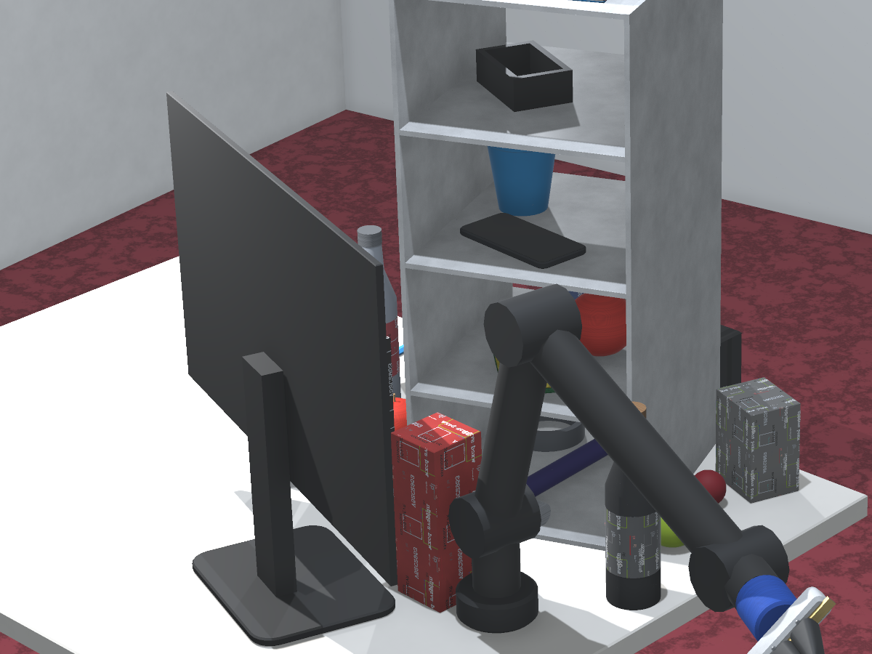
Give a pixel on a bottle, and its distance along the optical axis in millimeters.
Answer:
(631, 543), 3042 millimeters

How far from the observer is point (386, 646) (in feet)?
9.92

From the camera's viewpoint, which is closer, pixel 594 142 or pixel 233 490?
pixel 594 142

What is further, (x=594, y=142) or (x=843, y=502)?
(x=843, y=502)

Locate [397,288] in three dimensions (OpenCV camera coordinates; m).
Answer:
(-0.083, -0.085, 6.145)

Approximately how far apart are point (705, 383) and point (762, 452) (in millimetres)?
132

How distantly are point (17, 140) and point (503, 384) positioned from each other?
3.54 meters

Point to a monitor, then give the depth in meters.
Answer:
(287, 386), 3.009 meters

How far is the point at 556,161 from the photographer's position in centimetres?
680.1

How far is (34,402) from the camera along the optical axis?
3603 millimetres

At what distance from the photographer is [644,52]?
9.787ft

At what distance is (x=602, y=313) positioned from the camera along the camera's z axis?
3.24m

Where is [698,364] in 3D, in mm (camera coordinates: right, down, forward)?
(309, 44, 3320)

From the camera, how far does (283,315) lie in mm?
2974

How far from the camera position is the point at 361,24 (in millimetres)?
7050

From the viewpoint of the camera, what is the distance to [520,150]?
10.822 ft

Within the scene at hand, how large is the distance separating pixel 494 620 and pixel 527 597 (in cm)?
4.5

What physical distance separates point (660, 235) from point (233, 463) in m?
0.64

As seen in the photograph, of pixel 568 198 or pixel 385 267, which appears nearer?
pixel 568 198
